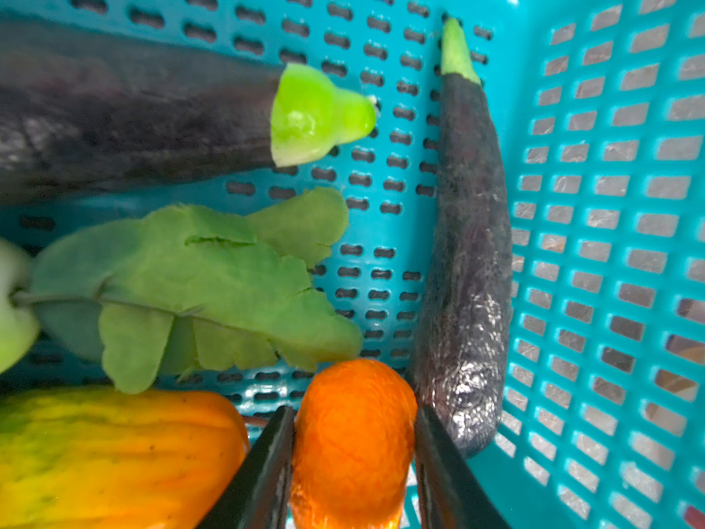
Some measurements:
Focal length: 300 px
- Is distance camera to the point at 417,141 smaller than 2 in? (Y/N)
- N
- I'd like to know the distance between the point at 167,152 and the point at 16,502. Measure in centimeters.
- Approximately 8.2 cm
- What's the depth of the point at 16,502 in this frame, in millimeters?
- Approximately 68 mm
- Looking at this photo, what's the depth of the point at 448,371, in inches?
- Approximately 4.4 in
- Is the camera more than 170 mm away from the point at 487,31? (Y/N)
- N
